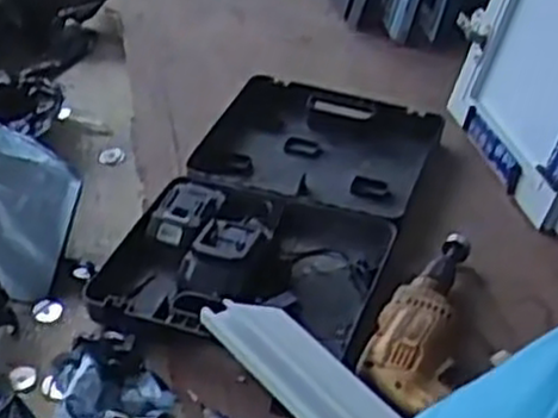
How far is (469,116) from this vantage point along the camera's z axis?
138.9 centimetres

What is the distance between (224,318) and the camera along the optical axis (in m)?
0.991

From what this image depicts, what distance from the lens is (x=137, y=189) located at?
1.302 m

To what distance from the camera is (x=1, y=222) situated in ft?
3.654

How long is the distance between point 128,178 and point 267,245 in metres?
0.299

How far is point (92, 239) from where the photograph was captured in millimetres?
1201

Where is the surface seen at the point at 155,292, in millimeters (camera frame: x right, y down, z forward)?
(-149, 101, 1092)

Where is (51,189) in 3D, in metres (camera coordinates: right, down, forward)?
(-0.287, -0.024, 1.139)

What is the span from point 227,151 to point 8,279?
0.373m

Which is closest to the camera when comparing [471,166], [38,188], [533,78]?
[38,188]

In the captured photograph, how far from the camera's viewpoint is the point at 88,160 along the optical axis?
4.436 feet

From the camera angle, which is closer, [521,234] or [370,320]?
[370,320]

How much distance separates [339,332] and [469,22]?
64.4 cm

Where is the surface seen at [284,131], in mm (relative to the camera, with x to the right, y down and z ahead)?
(8, -117, 1365)

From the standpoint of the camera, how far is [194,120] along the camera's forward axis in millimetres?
1389

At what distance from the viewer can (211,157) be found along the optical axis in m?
1.286

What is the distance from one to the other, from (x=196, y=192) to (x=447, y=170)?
0.358 metres

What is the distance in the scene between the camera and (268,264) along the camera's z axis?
3.679 feet

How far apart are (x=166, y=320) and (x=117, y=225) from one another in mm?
246

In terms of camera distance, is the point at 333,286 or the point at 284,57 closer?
the point at 333,286

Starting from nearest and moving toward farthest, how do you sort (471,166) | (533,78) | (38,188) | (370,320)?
(370,320) → (38,188) → (471,166) → (533,78)

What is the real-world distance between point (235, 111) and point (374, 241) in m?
0.355
